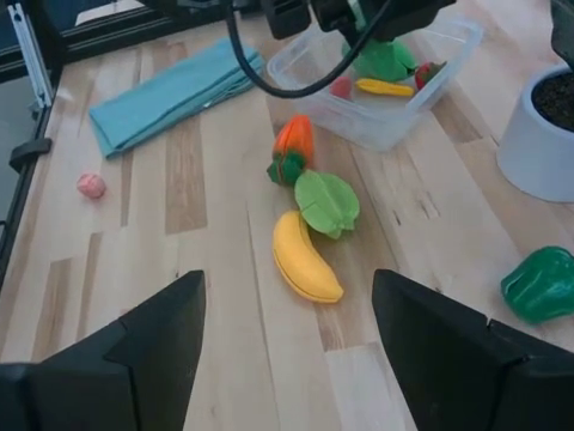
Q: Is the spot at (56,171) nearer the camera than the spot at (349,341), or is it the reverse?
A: spot at (349,341)
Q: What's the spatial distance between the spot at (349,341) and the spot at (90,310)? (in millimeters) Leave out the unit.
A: 243
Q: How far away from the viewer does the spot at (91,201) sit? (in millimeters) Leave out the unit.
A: 439
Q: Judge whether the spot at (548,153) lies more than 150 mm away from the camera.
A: Yes
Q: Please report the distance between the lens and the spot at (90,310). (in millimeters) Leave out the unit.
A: 358
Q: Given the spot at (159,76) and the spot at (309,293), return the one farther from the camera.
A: spot at (159,76)
